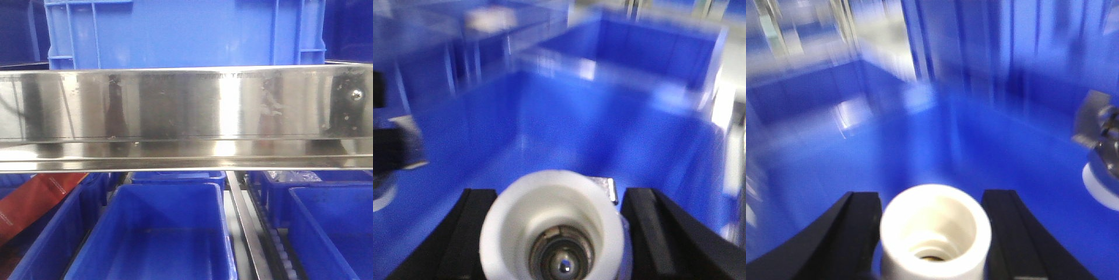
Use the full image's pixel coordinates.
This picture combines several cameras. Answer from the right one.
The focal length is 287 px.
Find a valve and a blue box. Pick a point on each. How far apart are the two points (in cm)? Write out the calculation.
Valve: at (935, 230), depth ≈ 10.3 cm
Blue box: at (921, 140), depth ≈ 48.0 cm
Offset across the image ≈ 1.8 cm
Depth offset = 48.0 − 10.3 = 37.7 cm
Total distance = √(offset across the image² + depth offset²) = √(1.8² + 37.7²) = 37.7 cm
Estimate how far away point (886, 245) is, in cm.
8.8
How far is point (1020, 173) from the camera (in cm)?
40.8
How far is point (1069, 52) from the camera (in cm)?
56.7
